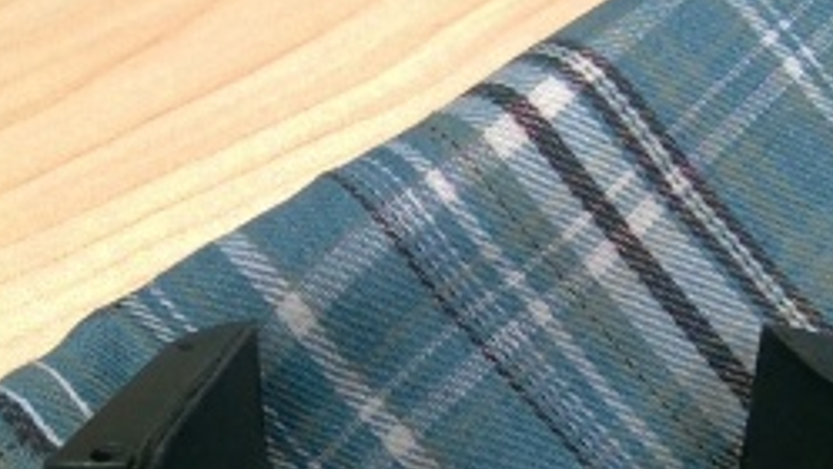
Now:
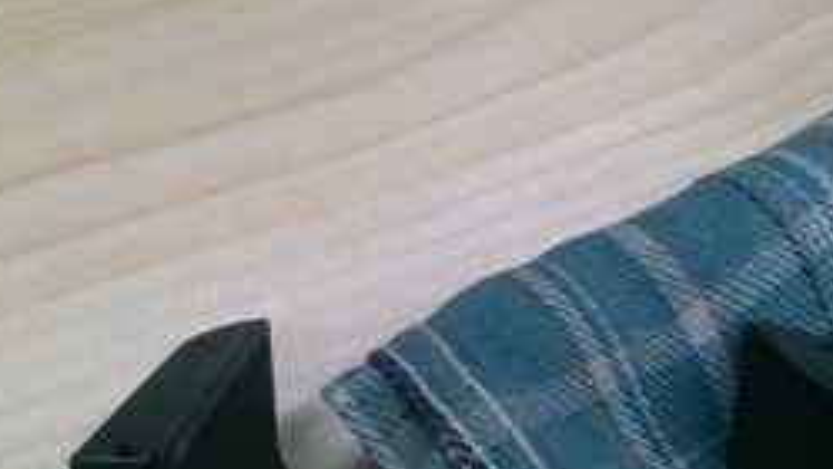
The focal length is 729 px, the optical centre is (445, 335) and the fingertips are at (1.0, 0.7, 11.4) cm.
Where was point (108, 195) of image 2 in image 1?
out of view
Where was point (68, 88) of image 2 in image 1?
out of view
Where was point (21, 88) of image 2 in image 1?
out of view
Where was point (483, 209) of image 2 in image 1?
[140, 236]
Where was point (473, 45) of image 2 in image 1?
[140, 63]
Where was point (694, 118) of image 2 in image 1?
[364, 115]
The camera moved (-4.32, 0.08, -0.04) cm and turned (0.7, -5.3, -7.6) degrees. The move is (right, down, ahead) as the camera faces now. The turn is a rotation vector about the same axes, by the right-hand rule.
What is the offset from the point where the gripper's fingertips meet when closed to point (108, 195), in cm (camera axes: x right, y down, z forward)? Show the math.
Match in image 1: out of view, so can't triangulate
Depth by eye: about 12.5 cm
Right of the camera = (x - centre x) * depth / focal length = (108 - 445) * 12.5 / 729 = -5.8 cm
Down from the camera = (y - centre y) * depth / focal length = (195 - 335) * 12.5 / 729 = -2.4 cm
From the fingertips = (right, down, depth) - fingertips = (-5.8, -2.4, 12.5) - (1.0, 0.7, 11.4) = (-6.8, -3.1, 1.1) cm
Between the fingers? no
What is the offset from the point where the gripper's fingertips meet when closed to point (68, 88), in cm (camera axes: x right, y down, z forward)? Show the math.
Match in image 1: out of view, so can't triangulate
Depth by eye: about 13.6 cm
Right of the camera = (x - centre x) * depth / focal length = (68 - 445) * 13.6 / 729 = -7.0 cm
Down from the camera = (y - centre y) * depth / focal length = (88 - 335) * 13.6 / 729 = -4.6 cm
From the fingertips = (right, down, depth) - fingertips = (-7.0, -4.6, 13.6) - (1.0, 0.7, 11.4) = (-8.0, -5.3, 2.2) cm
Between the fingers? no
